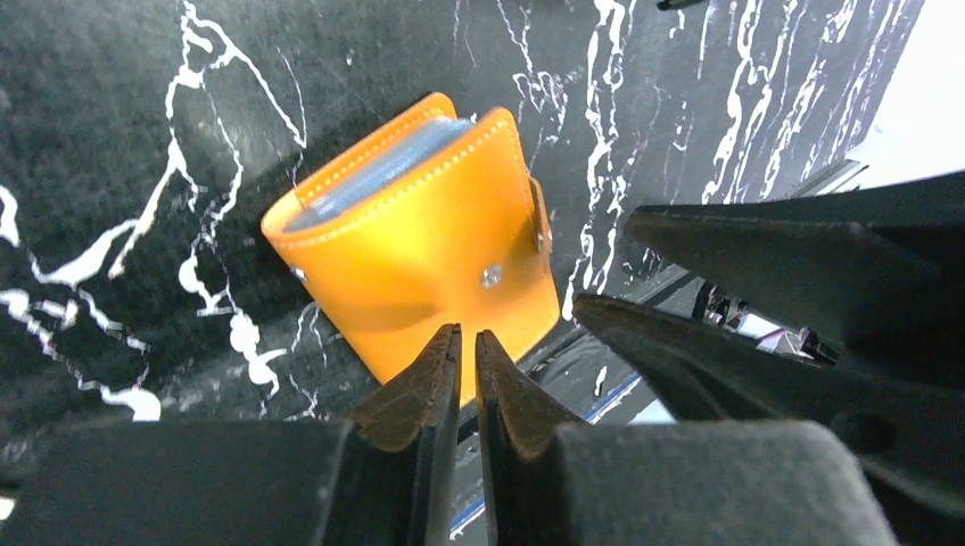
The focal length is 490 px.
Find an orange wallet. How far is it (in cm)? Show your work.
Position in the image: (417, 255)
Opposite edges: (338, 328), (530, 179)
Apparent span = √((530 - 338)² + (328 - 179)²) = 243 px
Actual span ≈ 7.7 cm
Distance = focal length × actual span / apparent span = 490 × 7.7 / 243 = 15.5 cm
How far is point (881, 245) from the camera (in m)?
0.114
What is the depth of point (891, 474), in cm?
8.3
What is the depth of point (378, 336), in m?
0.157
